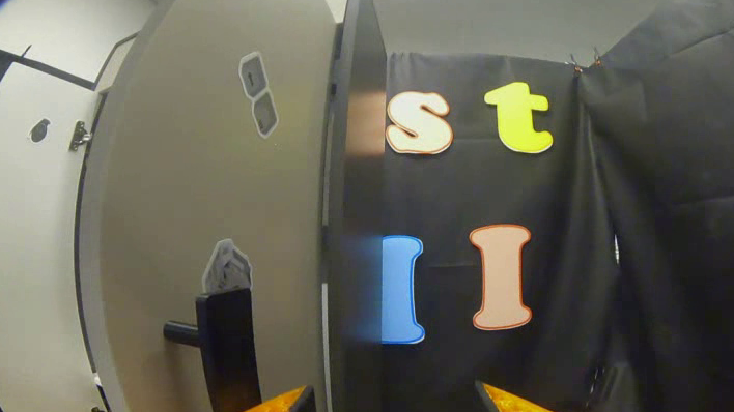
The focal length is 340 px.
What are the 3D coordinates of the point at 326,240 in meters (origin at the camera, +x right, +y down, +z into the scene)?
(-0.040, 0.037, 0.317)

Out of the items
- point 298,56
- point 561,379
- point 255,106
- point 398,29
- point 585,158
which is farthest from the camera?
point 398,29

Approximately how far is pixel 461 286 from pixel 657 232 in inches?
19.50

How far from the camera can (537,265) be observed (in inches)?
29.24

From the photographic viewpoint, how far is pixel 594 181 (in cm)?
77.6

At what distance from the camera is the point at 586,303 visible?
68.8cm

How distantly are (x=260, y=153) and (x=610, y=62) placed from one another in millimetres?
1056

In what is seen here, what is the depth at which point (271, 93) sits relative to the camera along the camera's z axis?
0.22 metres

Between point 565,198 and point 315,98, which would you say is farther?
point 565,198

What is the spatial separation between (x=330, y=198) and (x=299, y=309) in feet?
0.41

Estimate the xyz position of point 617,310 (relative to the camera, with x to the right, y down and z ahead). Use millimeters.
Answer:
(652, 284, 639)

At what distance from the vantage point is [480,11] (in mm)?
1045

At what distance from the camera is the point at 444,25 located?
1.05 metres

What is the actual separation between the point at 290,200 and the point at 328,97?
0.15m

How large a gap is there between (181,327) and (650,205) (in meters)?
0.84

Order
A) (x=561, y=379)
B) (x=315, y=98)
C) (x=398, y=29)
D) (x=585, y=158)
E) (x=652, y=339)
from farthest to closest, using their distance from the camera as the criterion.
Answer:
(x=398, y=29) → (x=585, y=158) → (x=561, y=379) → (x=652, y=339) → (x=315, y=98)

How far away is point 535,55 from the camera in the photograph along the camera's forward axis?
0.97 m

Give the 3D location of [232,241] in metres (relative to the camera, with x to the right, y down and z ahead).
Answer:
(-0.075, 0.021, 0.173)

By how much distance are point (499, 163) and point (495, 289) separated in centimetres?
37.6

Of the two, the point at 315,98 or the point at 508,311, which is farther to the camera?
the point at 508,311

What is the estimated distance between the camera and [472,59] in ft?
3.22

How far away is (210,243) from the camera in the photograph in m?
0.15
